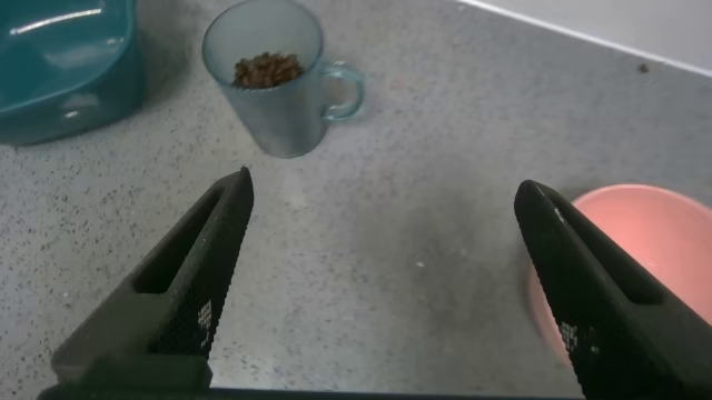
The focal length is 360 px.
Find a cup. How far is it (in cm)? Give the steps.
Position in the image: (285, 112)
Endpoints: (233, 107), (322, 38)
Apparent span = √((322 - 233)² + (107 - 38)²) = 113 px
Actual span ≈ 8.1 cm
Distance from the camera = focal length · actual span / apparent span = 360 · 8.1 / 113 = 25.8 cm
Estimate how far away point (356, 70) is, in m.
0.376
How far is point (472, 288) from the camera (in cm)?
29.6
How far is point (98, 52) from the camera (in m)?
0.378
